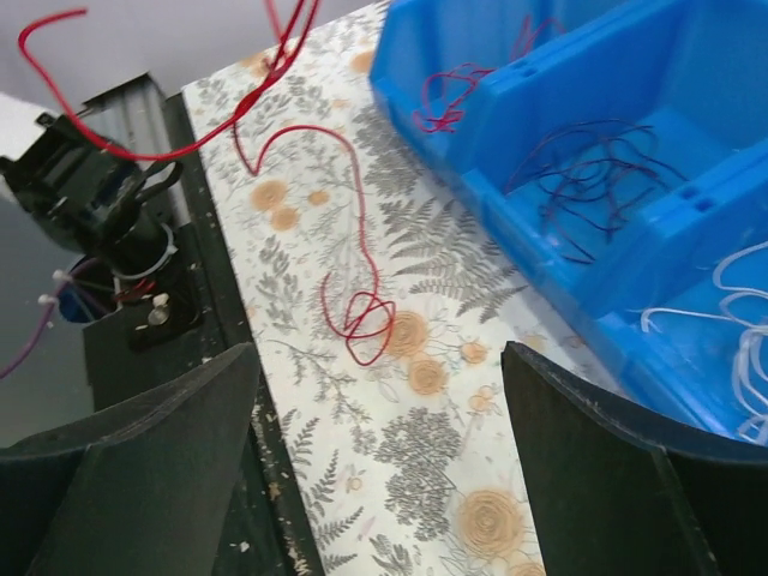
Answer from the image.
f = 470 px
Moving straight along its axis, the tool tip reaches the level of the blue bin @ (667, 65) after 12.6 in.
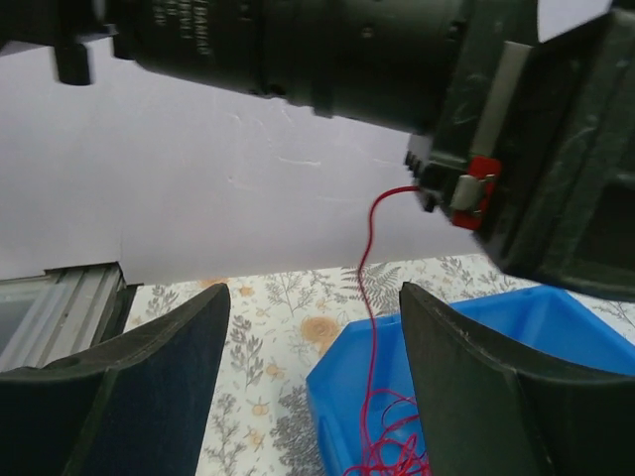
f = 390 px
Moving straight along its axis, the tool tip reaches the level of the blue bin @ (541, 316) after 3.8 in.
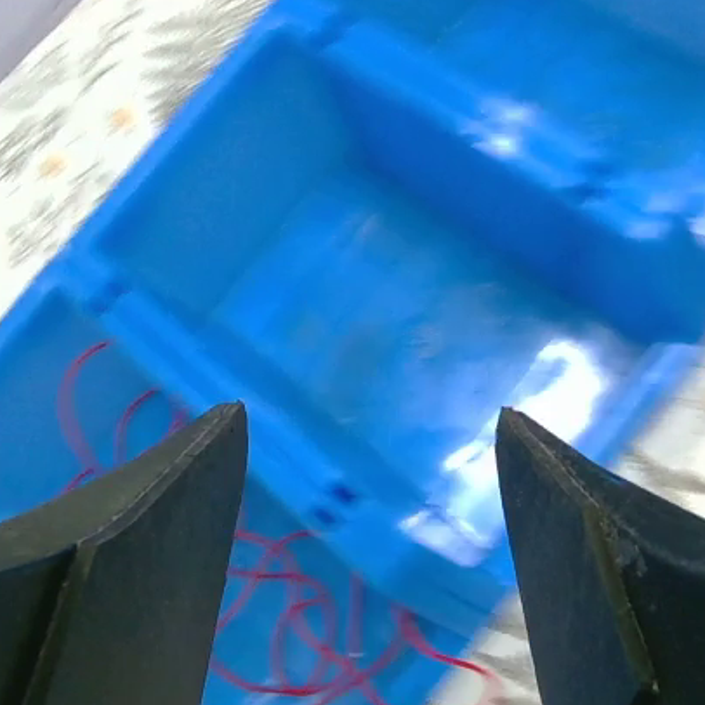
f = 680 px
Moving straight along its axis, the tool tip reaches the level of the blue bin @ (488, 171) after 6.8 in.
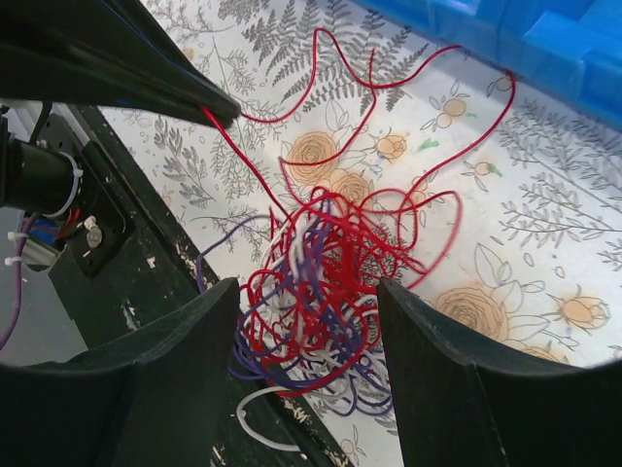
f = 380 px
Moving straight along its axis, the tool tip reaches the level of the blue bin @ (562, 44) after 3.4 in.
